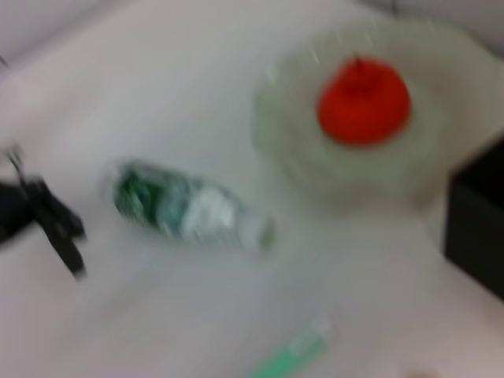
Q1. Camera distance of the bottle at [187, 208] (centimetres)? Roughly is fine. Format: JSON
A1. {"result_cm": 42}

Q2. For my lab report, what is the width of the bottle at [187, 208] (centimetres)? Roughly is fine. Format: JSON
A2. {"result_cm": 6}

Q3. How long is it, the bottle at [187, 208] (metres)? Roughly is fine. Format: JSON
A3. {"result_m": 0.17}

